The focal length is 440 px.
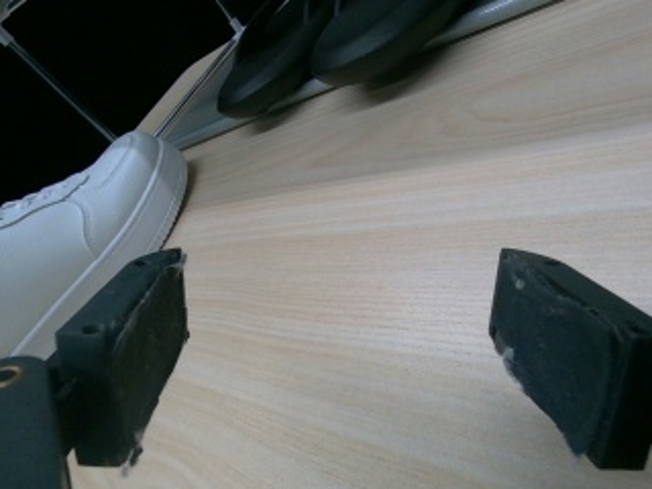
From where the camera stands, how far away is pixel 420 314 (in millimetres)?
147

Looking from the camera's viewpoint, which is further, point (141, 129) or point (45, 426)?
point (141, 129)

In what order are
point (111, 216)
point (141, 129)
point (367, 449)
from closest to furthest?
point (367, 449) < point (111, 216) < point (141, 129)

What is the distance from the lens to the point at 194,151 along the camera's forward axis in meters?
0.408

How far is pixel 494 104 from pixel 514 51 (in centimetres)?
3.6

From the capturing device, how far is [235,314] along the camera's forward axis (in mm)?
207

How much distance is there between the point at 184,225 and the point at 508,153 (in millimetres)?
223

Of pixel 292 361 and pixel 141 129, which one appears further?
pixel 141 129

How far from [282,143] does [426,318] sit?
7.52 inches

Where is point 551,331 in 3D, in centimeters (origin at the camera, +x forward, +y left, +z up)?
(7.9, -3.9, -1.5)

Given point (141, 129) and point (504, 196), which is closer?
point (504, 196)

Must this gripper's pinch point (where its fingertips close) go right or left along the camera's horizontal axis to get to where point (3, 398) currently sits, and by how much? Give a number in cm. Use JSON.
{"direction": "left", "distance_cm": 4.4}

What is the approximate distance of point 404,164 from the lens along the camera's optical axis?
20.5 cm

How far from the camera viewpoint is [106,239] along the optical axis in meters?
0.283

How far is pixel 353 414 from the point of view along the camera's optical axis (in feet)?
0.452

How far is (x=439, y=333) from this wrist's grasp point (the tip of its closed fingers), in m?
0.046

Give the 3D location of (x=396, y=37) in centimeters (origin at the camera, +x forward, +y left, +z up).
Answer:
(21.8, -3.4, 10.1)

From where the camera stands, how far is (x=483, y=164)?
0.175 meters

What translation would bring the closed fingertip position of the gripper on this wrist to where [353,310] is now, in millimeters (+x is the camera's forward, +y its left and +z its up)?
(53, -8, -16)

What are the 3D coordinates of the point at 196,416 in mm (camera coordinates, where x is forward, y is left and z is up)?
(177, 53, -71)

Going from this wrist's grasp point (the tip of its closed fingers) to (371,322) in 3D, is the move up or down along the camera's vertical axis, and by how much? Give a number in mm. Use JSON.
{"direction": "down", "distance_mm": 19}

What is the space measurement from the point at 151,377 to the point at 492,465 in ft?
0.271

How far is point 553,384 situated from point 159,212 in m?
0.285

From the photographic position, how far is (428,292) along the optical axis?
15.1cm

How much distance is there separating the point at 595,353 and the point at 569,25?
0.603 ft

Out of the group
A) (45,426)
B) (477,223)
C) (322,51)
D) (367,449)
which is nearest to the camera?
(45,426)

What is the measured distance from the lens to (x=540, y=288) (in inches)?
3.17
